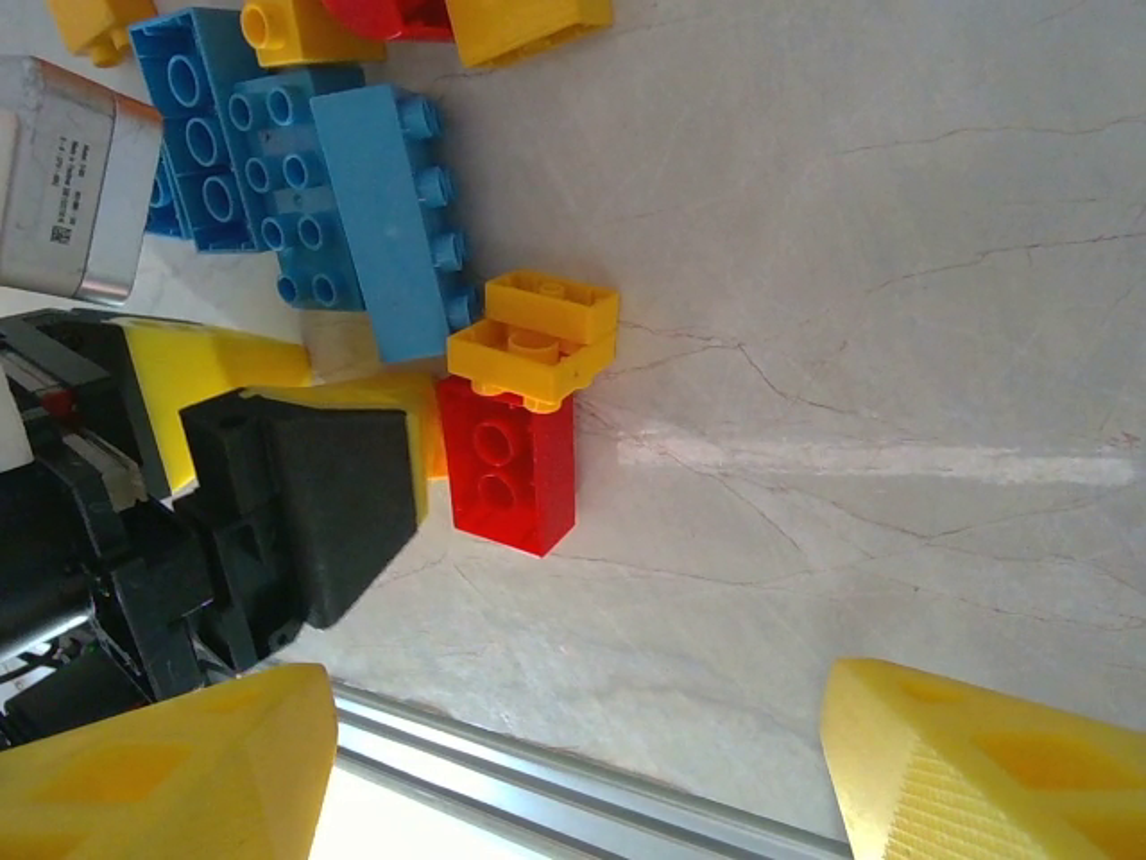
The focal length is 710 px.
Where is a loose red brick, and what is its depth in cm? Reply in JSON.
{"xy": [511, 466], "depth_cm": 19.2}
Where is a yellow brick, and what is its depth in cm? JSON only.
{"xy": [538, 332], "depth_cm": 17.6}
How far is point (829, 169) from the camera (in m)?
0.142
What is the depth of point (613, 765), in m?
0.258
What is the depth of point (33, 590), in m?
0.145
